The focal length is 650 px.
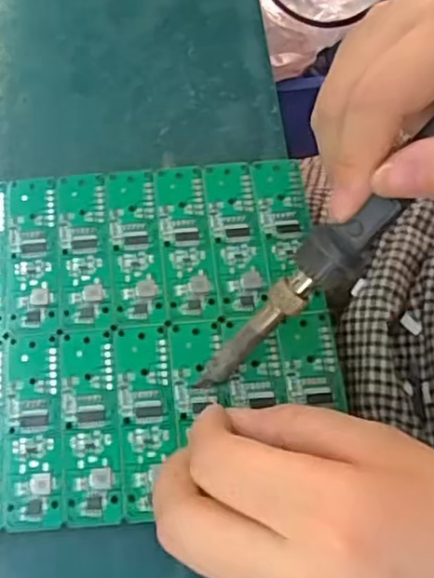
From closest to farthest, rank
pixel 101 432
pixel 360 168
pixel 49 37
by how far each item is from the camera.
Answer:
pixel 360 168 < pixel 101 432 < pixel 49 37

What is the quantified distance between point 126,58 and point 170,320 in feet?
0.457

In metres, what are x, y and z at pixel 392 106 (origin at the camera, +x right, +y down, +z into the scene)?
(0.053, -0.057, 0.201)

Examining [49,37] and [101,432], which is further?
[49,37]

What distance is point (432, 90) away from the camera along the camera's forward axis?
0.204 meters

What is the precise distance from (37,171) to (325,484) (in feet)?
0.601

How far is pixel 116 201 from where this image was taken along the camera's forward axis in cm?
27.9

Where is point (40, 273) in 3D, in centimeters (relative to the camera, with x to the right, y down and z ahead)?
(-7.4, -0.8, 26.8)

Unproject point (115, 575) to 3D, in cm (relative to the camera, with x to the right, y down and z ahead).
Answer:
(-3.8, 10.1, 25.4)

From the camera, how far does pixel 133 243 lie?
275 millimetres

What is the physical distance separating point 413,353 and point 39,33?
0.906 feet

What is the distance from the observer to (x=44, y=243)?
0.271 meters

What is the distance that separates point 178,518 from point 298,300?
0.082 m

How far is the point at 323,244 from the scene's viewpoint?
0.751ft

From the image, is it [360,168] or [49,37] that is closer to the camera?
[360,168]

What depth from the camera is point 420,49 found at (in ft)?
0.662

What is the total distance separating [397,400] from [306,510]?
202 millimetres

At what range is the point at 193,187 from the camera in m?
0.284

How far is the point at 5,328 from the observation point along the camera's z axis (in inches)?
10.26

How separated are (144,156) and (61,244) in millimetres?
62

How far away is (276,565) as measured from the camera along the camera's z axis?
195 millimetres

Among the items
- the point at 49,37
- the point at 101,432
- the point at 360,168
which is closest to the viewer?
the point at 360,168
